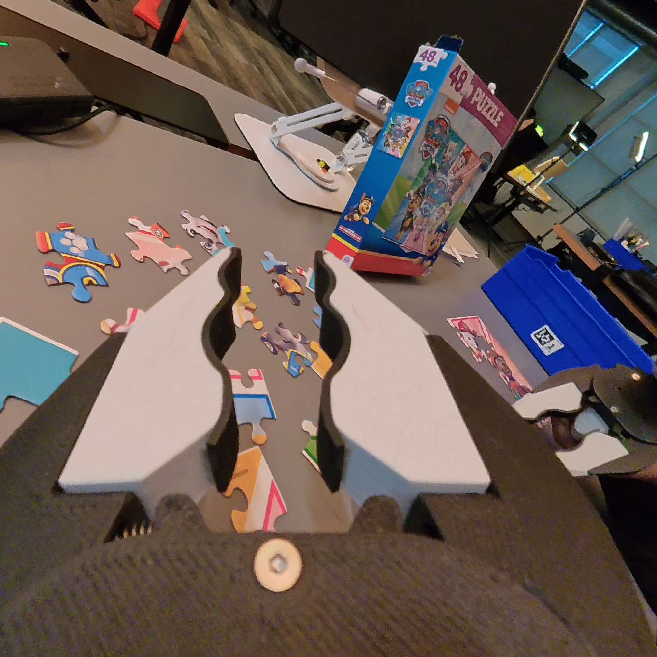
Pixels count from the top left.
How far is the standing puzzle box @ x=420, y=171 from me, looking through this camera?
39.6 cm

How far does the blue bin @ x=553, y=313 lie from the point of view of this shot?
67.6 cm

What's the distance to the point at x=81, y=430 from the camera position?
6.8 cm

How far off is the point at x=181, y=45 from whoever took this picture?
234.0 cm

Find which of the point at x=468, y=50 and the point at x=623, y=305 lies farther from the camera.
the point at x=623, y=305

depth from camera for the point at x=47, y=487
6.0 cm

